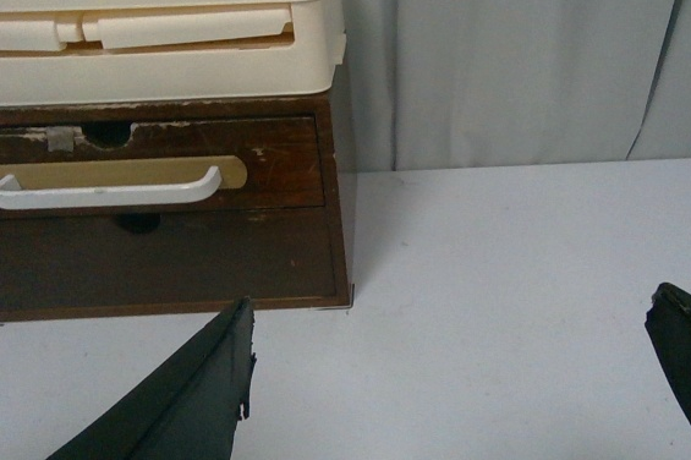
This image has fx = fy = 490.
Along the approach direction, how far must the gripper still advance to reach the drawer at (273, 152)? about 10.5 inches
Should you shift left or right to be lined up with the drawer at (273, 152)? left
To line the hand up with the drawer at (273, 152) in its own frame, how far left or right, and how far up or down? 4.0 inches to the left, then 3.7 inches down
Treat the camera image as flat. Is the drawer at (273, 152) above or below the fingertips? above
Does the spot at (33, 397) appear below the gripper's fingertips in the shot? yes
